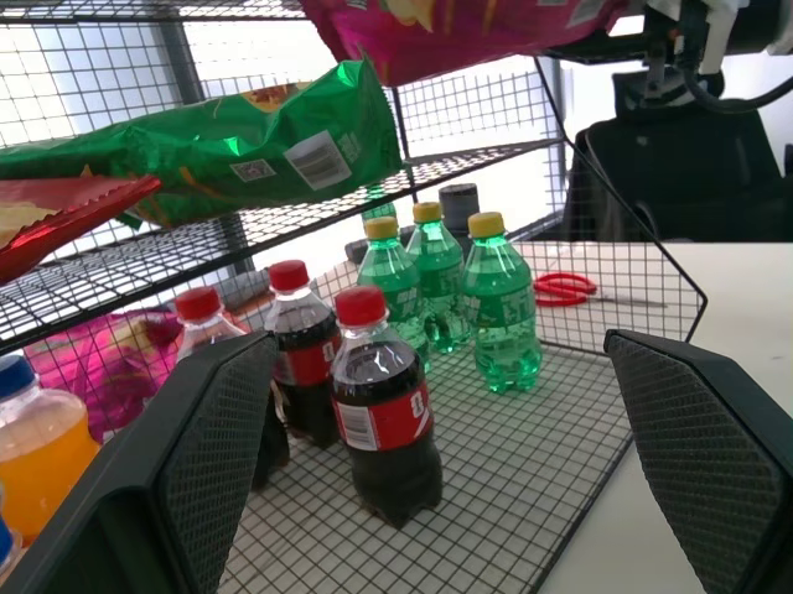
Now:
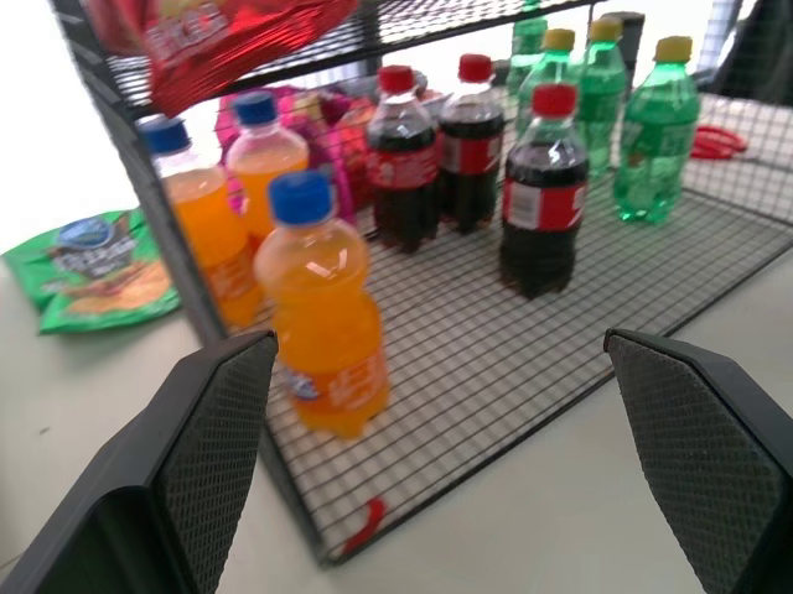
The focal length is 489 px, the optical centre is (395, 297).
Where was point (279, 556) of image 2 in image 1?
out of view
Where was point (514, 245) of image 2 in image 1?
[364, 468]
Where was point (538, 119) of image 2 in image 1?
[349, 330]
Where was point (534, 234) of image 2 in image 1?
[380, 454]
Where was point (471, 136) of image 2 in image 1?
[301, 344]
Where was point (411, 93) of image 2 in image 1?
[221, 313]
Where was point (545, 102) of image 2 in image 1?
[349, 313]
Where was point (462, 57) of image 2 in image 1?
[273, 267]
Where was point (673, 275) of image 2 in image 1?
[556, 453]
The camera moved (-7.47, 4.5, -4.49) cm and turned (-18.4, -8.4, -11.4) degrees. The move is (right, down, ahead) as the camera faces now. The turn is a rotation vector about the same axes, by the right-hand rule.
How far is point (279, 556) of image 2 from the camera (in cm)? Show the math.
Match in image 1: out of view, so can't triangulate
Depth by eye ~ 24.4 cm
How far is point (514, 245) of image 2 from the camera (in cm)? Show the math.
Match in image 1: (364, 468)
Lens distortion: small
With the camera's turn undone = (364, 468) rotated by (18.4, 8.4, 11.4) degrees = (419, 303)
Disparity in x = 419 - 514 = -95 px
Pixels from centre = 419 - 395 = 24 px
Depth = (focal length * move right - pixels from centre * move ahead) / disparity = (489 * (-7.47) - 24 * (-4.49)) / (-95) = (-3652.83 - (-107.76)) / (-95) = -3545.07 / (-95) = 37.3 cm
